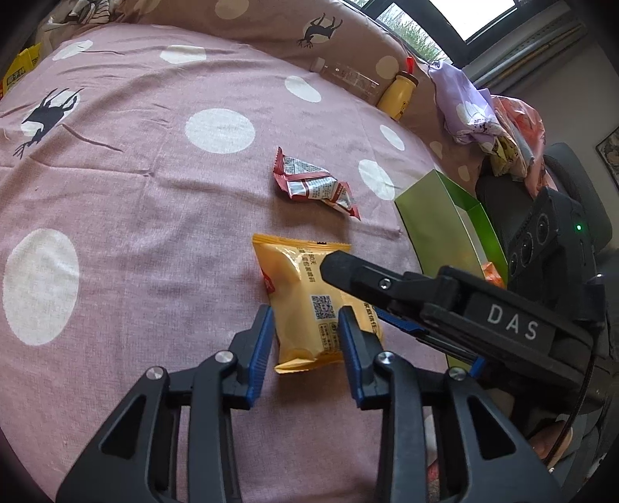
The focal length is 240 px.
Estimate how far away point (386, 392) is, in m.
0.066
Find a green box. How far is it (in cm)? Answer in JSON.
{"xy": [448, 226], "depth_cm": 22.6}
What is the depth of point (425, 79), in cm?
45.9
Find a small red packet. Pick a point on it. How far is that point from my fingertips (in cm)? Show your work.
Where the fingertips would meet: at (310, 315), depth ~ 13.1 cm
Small red packet: at (301, 180), depth ~ 18.9 cm
Forward = object depth - fingertip depth = 18.9 - 13.1 = 5.8 cm
Right of the fingertips ~ -0.7 cm
Down from the fingertips ~ -9.4 cm
Total distance = sqrt(forward**2 + right**2 + down**2) = sqrt(5.8**2 + (-0.7)**2 + (-9.4)**2) = 11.1 cm
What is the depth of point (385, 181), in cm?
30.1
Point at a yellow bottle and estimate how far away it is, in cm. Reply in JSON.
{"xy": [394, 102], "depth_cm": 46.9}
